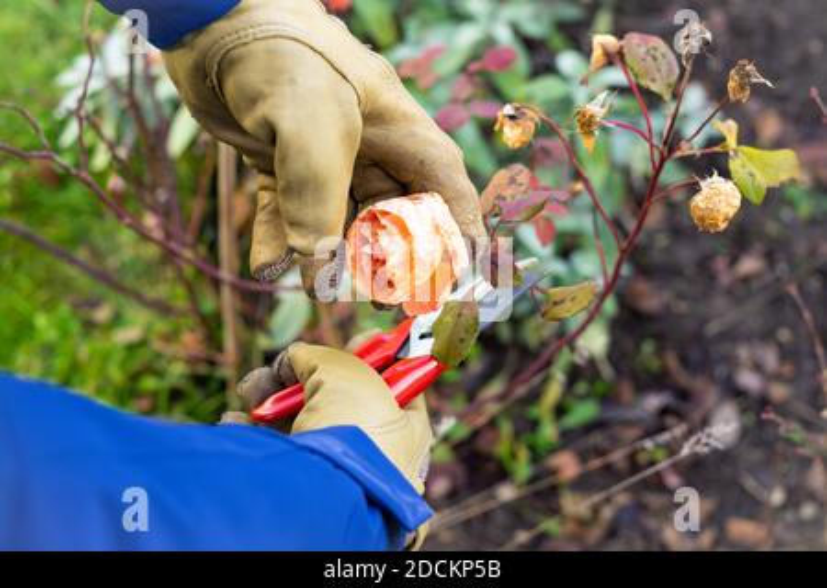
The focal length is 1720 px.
Give the true size of the pruning shears at <401, 351> along its longest axis. No need to be exact. Spell it out. -> Nineteen centimetres
Is the pruning shears at <401, 351> or the twig at <228, 267> the nearer one? -> The pruning shears
From the camera, how far is the metal blade at <484, 300>? No need to be exact. Spell it out. -> Ninety-nine centimetres
Along whichever side is longest, how long is the metal blade at <484, 300>? No need to be exact. Spell it out. -> Nine centimetres
What gripper opening do I need for the metal blade at <484, 300>? No need to be exact. Spell it out. -> Three centimetres
open gripper how much for the orange rose at <407, 252>? No need to be exact. Spell it out. -> Six centimetres
